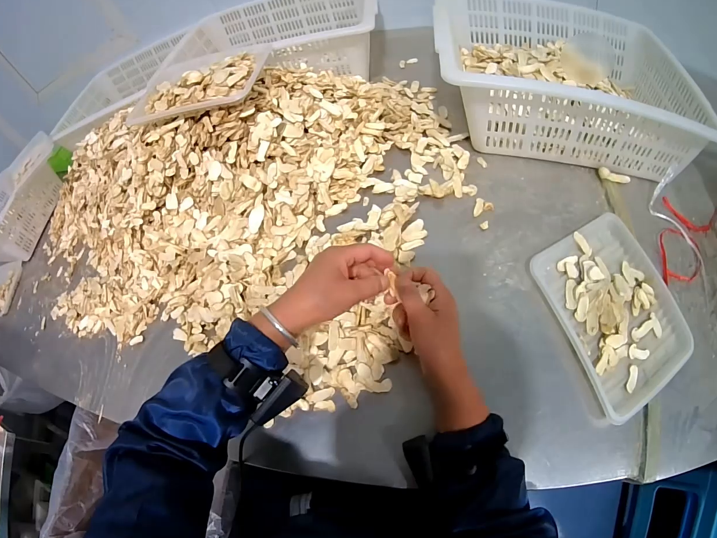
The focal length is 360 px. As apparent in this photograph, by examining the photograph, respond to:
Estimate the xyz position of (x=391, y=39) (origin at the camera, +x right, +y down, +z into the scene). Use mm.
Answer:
(126, -683, 901)

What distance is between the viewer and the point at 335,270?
1.207 ft

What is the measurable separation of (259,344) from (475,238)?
363 mm

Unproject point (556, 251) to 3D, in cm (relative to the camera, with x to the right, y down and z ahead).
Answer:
(30.4, -2.9, 48.1)

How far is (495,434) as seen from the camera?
33.4cm

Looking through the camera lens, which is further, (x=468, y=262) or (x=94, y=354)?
(x=94, y=354)

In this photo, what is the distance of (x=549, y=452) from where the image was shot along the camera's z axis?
1.216ft

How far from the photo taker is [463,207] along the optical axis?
1.838 feet

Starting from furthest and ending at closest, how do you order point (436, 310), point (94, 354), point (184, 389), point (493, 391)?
point (94, 354)
point (493, 391)
point (436, 310)
point (184, 389)

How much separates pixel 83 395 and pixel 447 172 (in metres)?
0.832

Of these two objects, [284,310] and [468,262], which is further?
[468,262]

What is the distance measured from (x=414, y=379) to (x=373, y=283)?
16.4 centimetres

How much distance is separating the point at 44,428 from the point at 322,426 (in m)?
2.136

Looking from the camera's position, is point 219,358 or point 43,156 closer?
point 219,358

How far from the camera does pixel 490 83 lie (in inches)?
16.89

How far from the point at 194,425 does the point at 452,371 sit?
0.271 m

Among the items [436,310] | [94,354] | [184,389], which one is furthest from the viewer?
[94,354]

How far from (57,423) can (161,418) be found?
1865 millimetres

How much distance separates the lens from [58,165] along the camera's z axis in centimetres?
99.6

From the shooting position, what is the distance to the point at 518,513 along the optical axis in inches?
11.41

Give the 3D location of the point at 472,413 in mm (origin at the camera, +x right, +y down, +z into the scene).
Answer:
(124, 147, 338)

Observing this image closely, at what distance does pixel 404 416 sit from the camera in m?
0.429

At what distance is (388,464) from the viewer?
1.304ft
